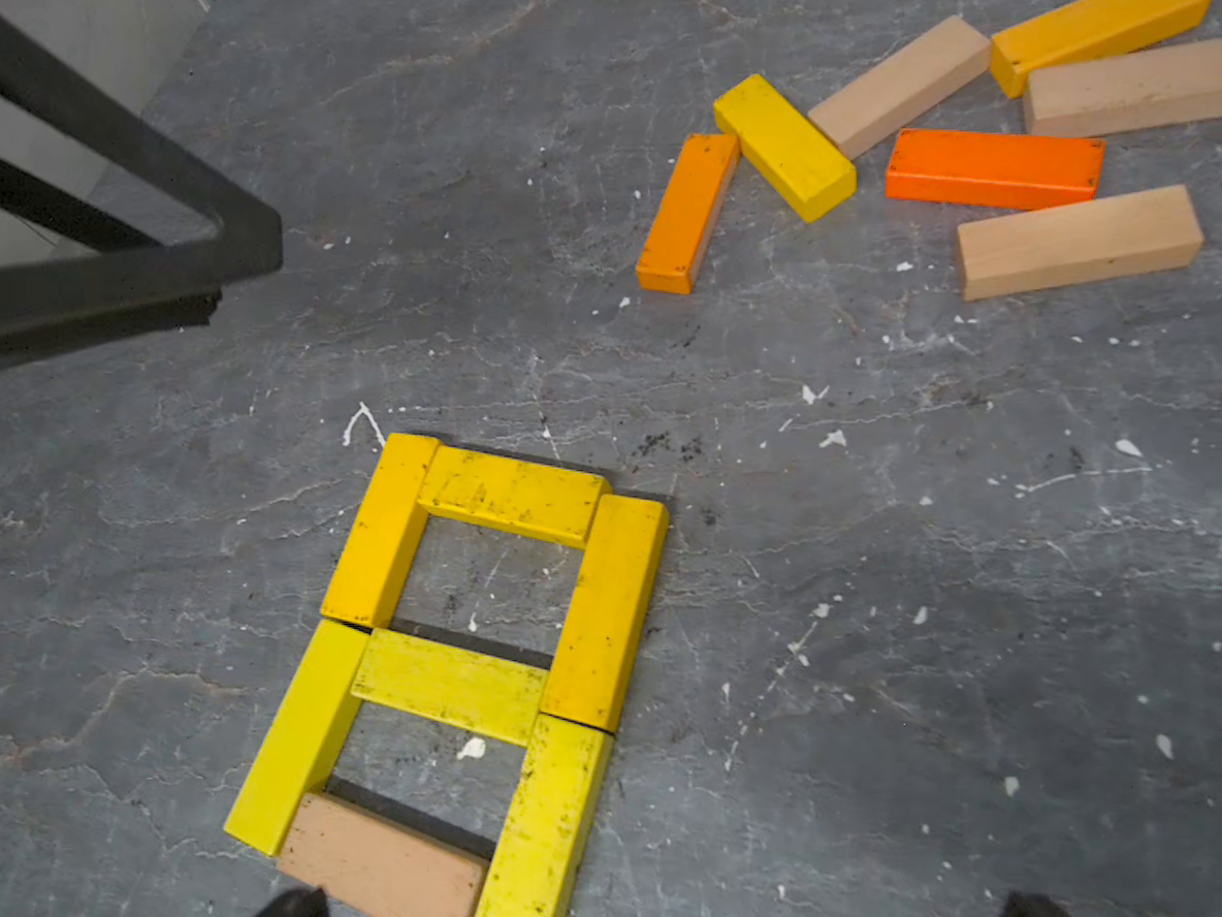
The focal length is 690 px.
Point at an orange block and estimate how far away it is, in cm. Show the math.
Location: (974, 169)
Endpoints: (890, 162), (1099, 177)
Span in the image = √((1099 - 890)² + (177 - 162)²) = 210 px
Real span ≈ 9.1 cm
Distance from the camera = focal length · real span / span in the image = 690 · 9.1 / 210 = 29.9 cm
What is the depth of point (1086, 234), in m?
0.293
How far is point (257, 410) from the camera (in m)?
0.397
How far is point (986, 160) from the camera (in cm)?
32.1
